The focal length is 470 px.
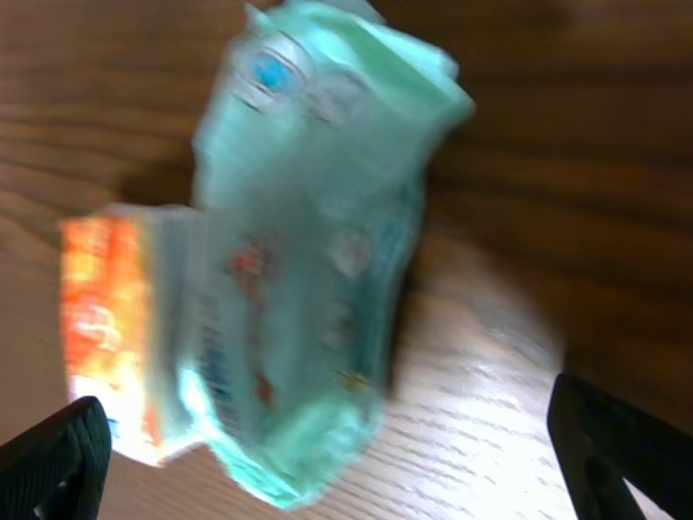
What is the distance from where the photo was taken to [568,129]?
101mm

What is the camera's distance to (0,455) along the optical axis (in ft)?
0.22

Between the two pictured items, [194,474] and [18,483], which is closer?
[18,483]

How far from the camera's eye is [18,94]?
20.1 cm

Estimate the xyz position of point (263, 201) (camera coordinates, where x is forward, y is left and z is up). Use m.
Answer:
(0.095, 0.017, 0.012)

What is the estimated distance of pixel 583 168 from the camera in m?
0.10

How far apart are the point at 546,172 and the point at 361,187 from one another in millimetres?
40

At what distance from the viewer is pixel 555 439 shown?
0.10 m

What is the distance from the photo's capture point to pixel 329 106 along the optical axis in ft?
0.29

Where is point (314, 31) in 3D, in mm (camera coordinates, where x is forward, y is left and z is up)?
(85, 6, 42)

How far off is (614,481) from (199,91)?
14.7 centimetres

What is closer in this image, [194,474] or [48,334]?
[194,474]

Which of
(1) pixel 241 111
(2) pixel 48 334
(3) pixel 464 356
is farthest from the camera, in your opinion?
(2) pixel 48 334

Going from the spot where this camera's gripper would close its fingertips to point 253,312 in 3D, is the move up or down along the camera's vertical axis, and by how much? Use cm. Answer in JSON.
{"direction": "up", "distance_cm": 2.3}

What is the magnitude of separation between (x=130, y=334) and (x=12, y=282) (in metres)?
0.14

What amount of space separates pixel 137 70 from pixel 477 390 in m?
0.15

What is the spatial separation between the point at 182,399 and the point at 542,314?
3.91 inches

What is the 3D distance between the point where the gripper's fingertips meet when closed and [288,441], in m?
0.006

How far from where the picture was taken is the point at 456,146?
112 mm

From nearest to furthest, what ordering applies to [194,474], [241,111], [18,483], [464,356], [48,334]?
[18,483]
[241,111]
[464,356]
[194,474]
[48,334]

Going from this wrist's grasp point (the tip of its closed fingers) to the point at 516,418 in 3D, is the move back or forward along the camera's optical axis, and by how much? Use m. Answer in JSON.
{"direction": "forward", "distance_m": 0.018}

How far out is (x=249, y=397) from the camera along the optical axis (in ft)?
0.31

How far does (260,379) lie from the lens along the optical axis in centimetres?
9.7

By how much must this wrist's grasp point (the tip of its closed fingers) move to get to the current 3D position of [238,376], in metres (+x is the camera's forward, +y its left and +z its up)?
(0.001, 0.016, 0.010)

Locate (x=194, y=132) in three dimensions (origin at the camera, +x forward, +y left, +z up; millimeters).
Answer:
(152, 51, 42)

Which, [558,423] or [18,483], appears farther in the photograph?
[558,423]

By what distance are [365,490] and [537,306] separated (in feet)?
0.24
